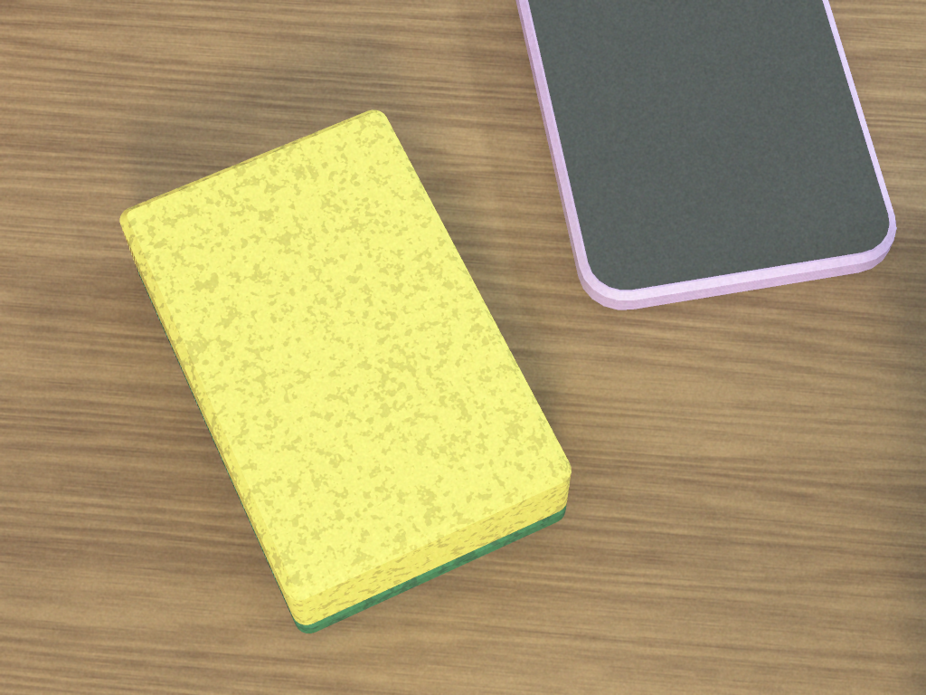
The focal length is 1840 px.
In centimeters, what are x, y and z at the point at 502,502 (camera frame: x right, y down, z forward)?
(0.8, 3.2, 38.4)

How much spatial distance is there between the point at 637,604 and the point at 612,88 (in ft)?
0.418

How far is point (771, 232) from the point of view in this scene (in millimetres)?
432

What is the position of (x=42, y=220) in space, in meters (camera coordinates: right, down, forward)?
(-0.101, -0.031, 0.443)

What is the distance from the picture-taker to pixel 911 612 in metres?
0.403

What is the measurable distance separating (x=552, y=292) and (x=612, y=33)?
0.227ft

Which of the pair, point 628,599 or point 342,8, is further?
point 342,8

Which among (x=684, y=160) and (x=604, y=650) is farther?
(x=684, y=160)

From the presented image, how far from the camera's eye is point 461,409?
392mm

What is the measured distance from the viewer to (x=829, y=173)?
0.438 meters

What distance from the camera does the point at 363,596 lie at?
39.4cm

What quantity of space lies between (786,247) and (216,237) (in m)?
0.132

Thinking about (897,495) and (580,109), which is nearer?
(897,495)

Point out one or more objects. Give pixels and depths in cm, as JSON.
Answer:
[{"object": "sponge", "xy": [346, 369], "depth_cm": 39.6}]

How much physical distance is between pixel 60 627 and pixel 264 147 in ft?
0.416

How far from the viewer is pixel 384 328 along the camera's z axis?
40.0cm

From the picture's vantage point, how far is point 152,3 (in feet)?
1.538

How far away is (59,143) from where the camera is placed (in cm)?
45.2
